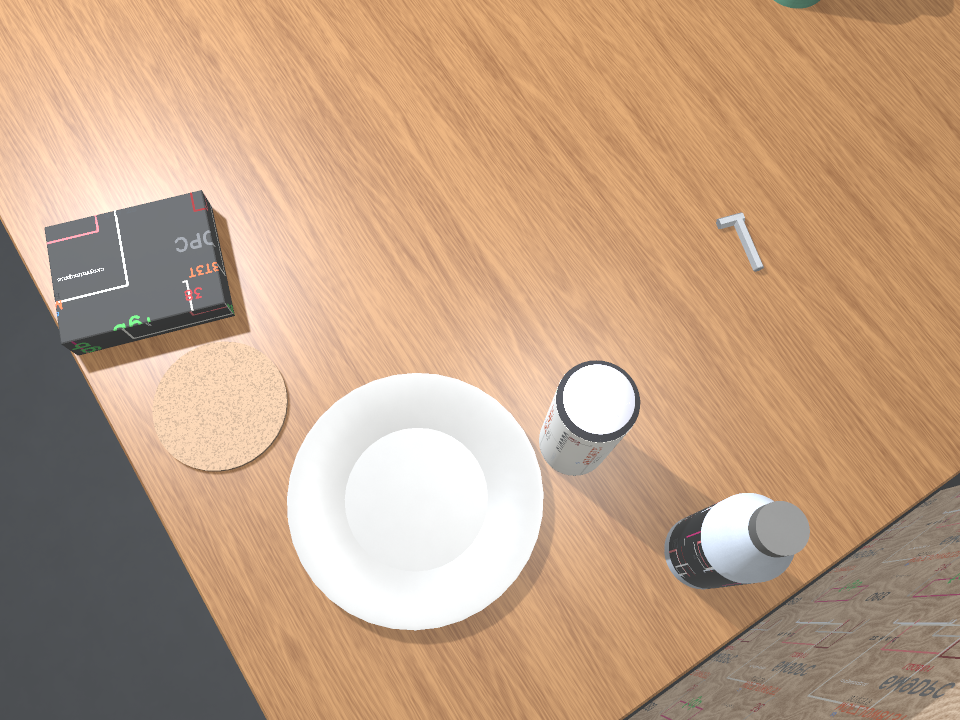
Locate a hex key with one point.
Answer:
[743, 236]

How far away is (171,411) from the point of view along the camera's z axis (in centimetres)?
64.4

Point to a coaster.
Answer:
(220, 406)

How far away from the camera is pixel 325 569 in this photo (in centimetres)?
60.2

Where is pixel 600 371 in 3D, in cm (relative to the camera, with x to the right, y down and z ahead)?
(7.6, 0.7, 52.4)

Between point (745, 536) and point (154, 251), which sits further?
point (154, 251)

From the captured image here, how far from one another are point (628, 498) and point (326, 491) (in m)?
0.23

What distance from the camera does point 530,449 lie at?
0.63 meters

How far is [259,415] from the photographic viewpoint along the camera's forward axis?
2.114 ft

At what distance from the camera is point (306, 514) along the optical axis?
0.61 meters

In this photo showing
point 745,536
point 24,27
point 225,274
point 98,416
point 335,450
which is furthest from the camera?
point 98,416

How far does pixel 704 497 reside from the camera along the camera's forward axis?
25.01 inches

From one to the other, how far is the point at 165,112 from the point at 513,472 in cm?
43.7

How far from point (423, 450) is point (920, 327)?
1.365 ft

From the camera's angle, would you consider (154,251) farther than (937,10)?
No

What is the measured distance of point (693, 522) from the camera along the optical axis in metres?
0.56

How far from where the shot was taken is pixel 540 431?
64.0 cm

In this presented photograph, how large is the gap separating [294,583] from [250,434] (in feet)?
0.39

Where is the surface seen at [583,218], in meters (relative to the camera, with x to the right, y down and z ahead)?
(0.087, -0.120, 0.704)
